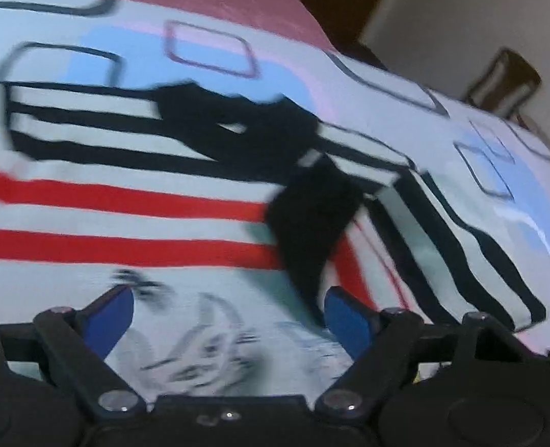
**Question:** Tell me whether point <438, 55> is closer to the camera than point <265, 310>. True or false?
**Answer:** false

**Question:** Compared with point <139, 139>, is point <213, 62> closer to the camera? True or false?
**Answer:** false

**Question:** Along the viewing direction, how far away is point <531, 175> (cm)?
**Answer:** Roughly 64.7 centimetres from the viewpoint.

**Question:** Which one's nearer, point <503, 73> or point <297, 389>?
**Answer:** Point <297, 389>, I think.

**Question:** How long would a straight line from point <438, 55> to point <531, 175> be (cm)?
**Answer:** That's roughly 240.2 centimetres.

**Question:** Estimate how far point <139, 139> lies from point <265, 310> in the physical scene. Measure in cm.
**Answer:** Approximately 14.5 centimetres.

